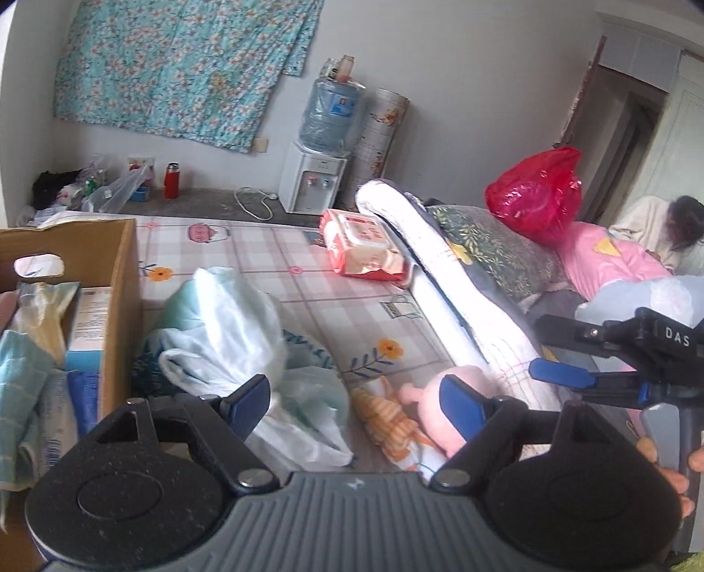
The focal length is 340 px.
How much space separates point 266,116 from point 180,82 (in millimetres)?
527

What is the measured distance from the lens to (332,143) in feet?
5.411

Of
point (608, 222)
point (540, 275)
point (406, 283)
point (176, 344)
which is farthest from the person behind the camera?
point (608, 222)

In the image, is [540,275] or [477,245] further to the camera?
[540,275]

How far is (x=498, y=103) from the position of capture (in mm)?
1975

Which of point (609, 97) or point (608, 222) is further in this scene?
point (608, 222)

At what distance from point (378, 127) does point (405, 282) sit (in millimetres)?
1481

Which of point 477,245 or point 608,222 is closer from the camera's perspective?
point 477,245

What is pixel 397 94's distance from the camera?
5.492 ft

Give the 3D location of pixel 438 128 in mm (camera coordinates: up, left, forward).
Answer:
(1036, -559, 1987)

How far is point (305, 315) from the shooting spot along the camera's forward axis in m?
0.461

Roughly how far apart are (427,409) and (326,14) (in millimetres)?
1905

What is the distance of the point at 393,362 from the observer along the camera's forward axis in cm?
43.1

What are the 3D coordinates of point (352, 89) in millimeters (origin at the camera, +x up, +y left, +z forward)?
(1004, -1, 1511)

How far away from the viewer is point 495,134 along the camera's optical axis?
7.000ft

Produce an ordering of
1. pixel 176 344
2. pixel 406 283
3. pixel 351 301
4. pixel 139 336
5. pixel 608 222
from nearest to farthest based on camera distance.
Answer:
pixel 176 344 → pixel 139 336 → pixel 351 301 → pixel 406 283 → pixel 608 222

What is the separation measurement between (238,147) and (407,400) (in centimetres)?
175.5

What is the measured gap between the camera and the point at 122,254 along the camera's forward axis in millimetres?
264

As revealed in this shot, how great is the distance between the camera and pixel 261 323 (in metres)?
0.271

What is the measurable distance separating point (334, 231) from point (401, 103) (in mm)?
1514

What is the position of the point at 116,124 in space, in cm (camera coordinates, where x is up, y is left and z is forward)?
(86.2, 122.6, 129.0)

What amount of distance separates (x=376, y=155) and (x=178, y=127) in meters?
1.130

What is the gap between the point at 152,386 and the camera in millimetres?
217
